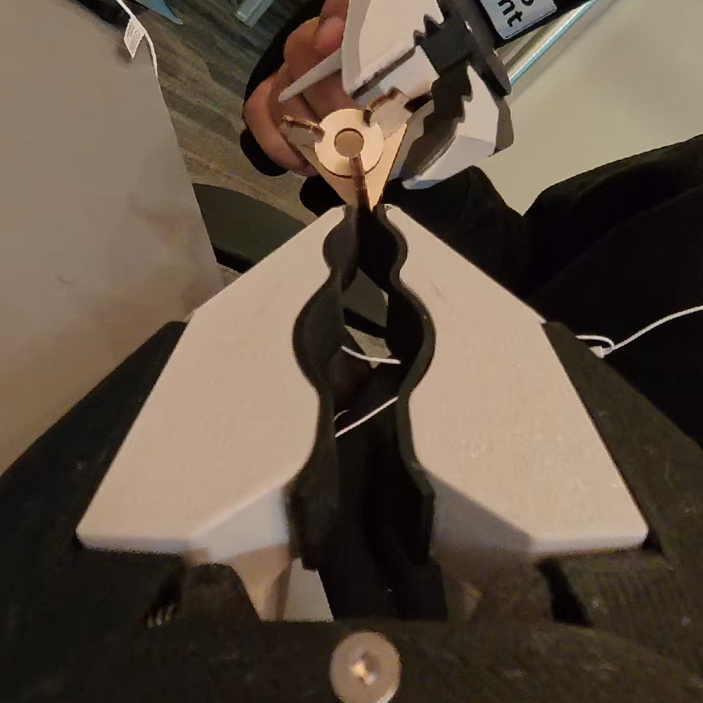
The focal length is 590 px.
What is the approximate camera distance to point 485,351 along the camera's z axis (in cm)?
9.0

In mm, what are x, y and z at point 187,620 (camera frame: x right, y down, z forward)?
(-16, 25, 63)

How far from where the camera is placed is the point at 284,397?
0.275ft

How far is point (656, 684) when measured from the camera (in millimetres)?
53

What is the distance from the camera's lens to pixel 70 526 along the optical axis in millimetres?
70

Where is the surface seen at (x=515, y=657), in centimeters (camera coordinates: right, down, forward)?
(1.4, 2.5, 5.5)

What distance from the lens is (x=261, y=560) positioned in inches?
2.93

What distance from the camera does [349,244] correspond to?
117 millimetres

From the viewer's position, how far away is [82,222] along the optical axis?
0.23 metres

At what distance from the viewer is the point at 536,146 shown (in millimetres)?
2730

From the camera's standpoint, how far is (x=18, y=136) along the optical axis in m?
0.23
